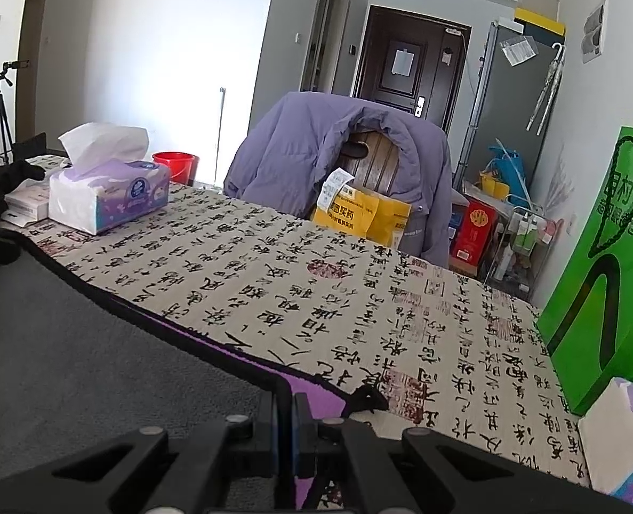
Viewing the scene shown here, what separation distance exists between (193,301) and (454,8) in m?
4.799

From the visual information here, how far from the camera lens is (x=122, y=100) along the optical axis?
2.981 metres

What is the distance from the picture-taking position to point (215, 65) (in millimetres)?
2625

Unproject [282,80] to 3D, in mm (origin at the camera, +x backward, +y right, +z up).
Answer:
(-2973, -243, 1429)

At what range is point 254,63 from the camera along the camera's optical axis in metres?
2.539

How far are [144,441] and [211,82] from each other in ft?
9.928

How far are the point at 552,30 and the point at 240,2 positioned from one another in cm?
226.6

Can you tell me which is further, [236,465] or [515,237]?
[515,237]

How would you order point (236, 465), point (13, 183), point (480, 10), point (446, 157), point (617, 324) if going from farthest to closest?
point (480, 10), point (446, 157), point (13, 183), point (617, 324), point (236, 465)

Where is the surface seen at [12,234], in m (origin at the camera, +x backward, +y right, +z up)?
(-0.223, -0.215, 0.024)

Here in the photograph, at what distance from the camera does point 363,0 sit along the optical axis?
394.5 cm

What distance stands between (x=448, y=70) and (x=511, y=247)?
10.509 ft

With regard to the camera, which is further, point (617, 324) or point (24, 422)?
point (617, 324)

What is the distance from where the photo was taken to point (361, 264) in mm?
483

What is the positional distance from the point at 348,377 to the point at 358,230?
1.499ft

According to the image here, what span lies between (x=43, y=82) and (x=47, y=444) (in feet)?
15.083

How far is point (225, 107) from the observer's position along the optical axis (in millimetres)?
2728

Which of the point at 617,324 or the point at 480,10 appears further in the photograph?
the point at 480,10

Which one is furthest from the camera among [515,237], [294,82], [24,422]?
[294,82]

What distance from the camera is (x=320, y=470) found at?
87 millimetres

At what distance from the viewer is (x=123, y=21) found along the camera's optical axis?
2.715 meters

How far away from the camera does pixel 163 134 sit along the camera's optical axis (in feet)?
9.762

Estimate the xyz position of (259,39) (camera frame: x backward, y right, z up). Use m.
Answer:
(-2.461, -0.357, 1.538)
